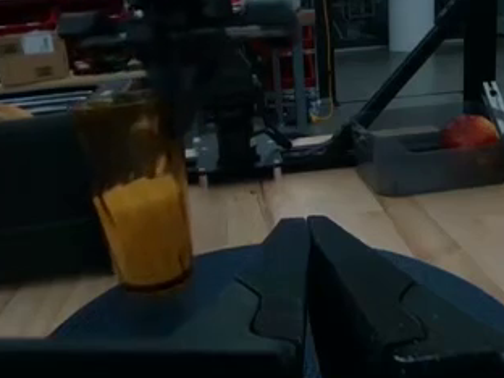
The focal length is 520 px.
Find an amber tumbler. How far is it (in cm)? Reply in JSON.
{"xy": [136, 155], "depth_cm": 39.3}
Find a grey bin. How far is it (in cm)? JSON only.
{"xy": [404, 167], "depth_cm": 67.0}
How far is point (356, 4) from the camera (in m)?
5.014
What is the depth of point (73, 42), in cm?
40.6
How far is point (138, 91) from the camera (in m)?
0.401
